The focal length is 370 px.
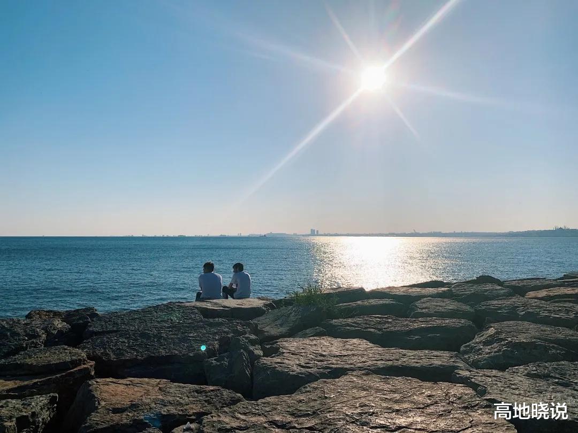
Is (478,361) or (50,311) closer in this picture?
(478,361)

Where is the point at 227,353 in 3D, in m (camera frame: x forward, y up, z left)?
(5.54, -2.07, 0.93)

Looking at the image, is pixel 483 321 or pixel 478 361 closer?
pixel 478 361

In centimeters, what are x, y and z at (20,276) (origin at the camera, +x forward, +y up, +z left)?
(3816, -625, 2790)

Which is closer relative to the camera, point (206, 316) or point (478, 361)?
point (478, 361)

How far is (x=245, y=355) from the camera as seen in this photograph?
17.3 ft

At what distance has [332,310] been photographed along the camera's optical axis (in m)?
8.14

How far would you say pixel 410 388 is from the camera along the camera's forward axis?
4.16 metres

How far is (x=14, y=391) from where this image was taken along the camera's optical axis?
14.2ft

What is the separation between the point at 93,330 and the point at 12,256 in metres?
78.6

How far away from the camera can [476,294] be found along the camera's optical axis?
9.30m

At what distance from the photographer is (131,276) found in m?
39.5

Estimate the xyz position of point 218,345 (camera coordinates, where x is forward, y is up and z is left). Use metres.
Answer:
(5.97, -2.10, 1.14)

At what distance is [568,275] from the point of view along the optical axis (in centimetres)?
1312

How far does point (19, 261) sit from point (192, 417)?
225 ft

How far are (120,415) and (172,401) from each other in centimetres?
55

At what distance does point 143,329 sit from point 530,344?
6176 mm

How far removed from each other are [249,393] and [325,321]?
2.96m

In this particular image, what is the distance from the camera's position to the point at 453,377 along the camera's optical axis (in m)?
4.51

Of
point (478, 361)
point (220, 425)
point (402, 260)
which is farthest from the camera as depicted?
point (402, 260)

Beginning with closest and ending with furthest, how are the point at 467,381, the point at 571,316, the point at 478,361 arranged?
1. the point at 467,381
2. the point at 478,361
3. the point at 571,316

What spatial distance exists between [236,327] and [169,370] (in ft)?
5.21

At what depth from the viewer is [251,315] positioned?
8.55 m
